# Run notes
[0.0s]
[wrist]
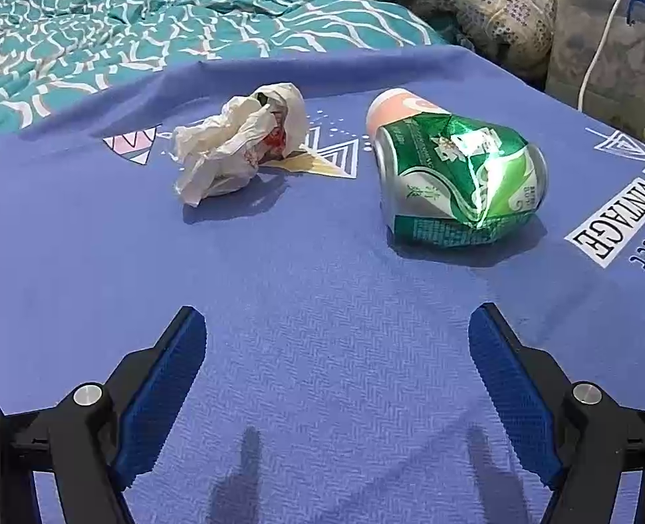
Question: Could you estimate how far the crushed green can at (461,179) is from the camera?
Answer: approximately 22 cm

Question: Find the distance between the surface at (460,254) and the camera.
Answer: approximately 23 cm

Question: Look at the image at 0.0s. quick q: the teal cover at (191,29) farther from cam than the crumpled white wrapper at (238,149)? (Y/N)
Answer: Y

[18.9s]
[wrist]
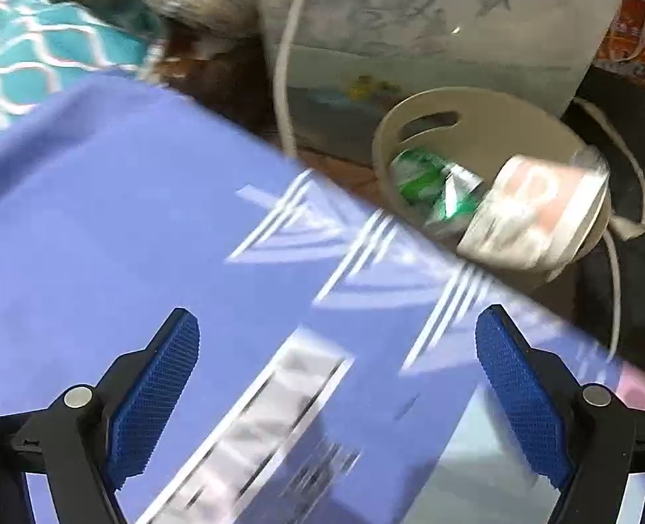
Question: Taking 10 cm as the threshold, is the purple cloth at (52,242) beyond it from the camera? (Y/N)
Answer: Y

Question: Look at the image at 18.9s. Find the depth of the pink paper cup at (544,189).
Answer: approximately 28 cm

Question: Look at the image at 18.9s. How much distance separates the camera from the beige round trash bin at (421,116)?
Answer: approximately 38 cm

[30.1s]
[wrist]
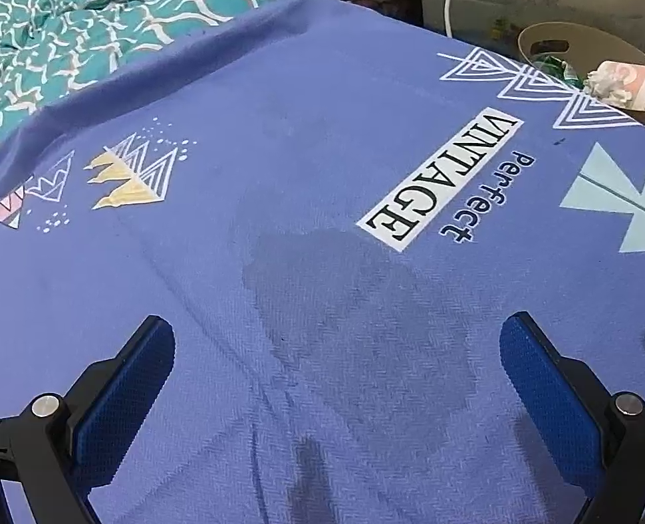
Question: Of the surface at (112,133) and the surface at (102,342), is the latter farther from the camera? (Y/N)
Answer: N

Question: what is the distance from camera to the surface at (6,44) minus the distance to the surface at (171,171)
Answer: approximately 52 cm

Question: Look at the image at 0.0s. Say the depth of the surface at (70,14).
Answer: approximately 102 cm

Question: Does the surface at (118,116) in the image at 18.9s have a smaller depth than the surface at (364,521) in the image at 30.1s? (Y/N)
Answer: N

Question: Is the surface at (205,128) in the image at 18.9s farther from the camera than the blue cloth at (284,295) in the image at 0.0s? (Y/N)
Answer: Y

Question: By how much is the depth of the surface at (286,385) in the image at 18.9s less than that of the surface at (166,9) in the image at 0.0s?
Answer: 71 cm

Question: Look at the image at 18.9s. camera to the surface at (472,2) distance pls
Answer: approximately 32 cm

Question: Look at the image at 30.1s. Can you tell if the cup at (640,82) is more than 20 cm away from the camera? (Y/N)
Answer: Y

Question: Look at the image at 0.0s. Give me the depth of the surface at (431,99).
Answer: approximately 44 cm

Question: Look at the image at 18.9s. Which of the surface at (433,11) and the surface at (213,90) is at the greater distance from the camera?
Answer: the surface at (213,90)

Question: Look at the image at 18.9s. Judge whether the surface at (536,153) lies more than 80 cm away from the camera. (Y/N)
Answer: N

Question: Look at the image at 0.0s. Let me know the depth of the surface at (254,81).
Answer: approximately 43 cm

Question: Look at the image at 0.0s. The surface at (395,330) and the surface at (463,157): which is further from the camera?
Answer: the surface at (463,157)

